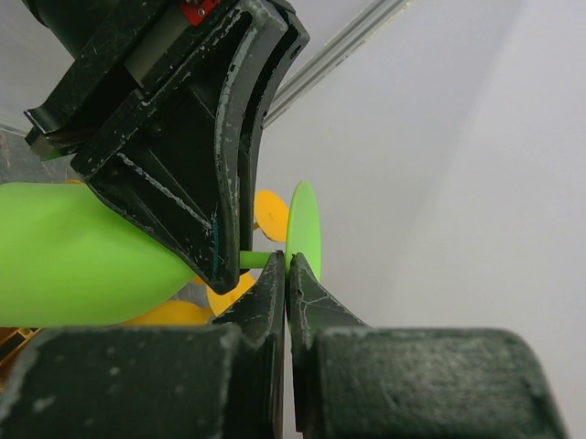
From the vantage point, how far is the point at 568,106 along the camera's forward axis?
1.460ft

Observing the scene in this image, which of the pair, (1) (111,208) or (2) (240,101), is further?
(1) (111,208)

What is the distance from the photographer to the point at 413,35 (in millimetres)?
619

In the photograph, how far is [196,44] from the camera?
112 millimetres

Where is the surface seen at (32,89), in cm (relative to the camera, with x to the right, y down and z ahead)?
(-43.9, -22.2, 59.6)

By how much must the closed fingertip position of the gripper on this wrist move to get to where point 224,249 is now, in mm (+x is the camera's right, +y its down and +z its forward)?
(-28, -4, 10)

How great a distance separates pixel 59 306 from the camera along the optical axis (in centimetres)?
16.1

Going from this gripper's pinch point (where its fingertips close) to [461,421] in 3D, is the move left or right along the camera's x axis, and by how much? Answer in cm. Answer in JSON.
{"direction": "right", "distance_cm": 1.6}

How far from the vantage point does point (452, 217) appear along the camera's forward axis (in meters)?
0.50

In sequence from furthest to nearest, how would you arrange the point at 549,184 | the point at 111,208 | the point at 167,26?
the point at 549,184 > the point at 111,208 > the point at 167,26

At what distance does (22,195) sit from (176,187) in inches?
3.27

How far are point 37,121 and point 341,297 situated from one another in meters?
0.52

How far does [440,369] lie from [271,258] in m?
0.10

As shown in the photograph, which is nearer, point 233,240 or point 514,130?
point 233,240

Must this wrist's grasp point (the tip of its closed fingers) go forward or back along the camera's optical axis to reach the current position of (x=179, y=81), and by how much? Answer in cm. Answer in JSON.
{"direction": "back", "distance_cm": 3.1}

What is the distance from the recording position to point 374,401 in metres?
0.03

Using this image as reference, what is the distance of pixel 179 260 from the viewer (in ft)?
0.56

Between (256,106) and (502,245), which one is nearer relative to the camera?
(256,106)

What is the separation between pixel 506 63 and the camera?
1.662ft

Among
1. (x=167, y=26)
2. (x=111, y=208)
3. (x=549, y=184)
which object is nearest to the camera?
(x=167, y=26)

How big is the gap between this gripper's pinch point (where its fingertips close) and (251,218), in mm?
34

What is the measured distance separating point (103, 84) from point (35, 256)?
0.09 m

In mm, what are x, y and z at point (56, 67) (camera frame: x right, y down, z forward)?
(-385, -250, 576)

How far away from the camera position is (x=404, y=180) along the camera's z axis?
0.56 metres

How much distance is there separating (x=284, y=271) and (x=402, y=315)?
1.447 ft

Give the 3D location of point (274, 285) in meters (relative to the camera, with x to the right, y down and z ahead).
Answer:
(-0.005, 0.019, 0.103)

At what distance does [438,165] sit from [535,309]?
0.759 ft
